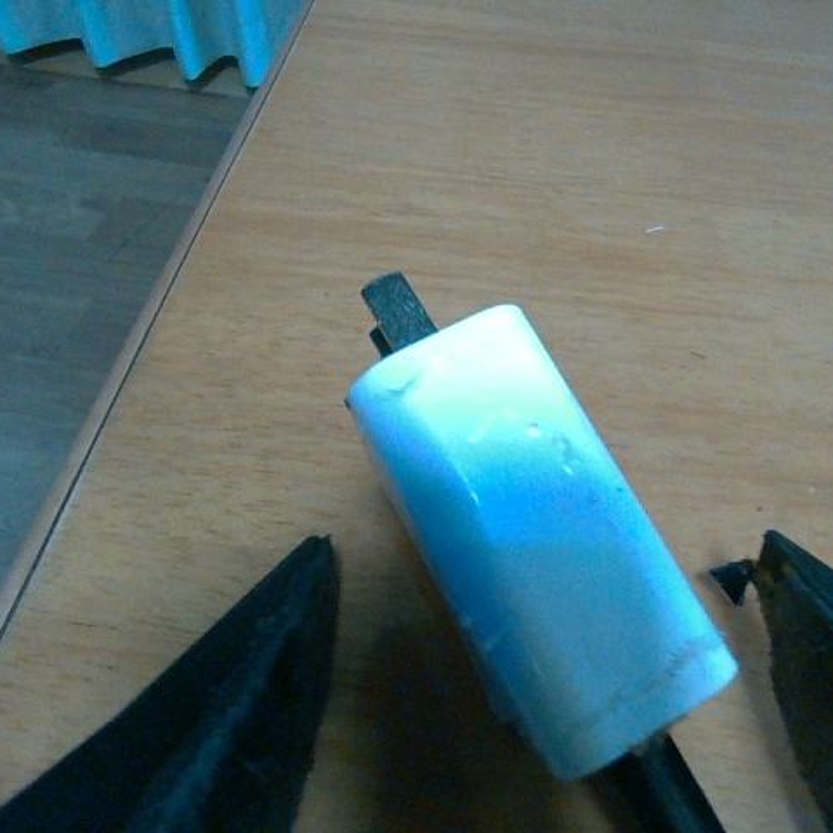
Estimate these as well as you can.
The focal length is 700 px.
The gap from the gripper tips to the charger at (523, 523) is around 2.1 cm.
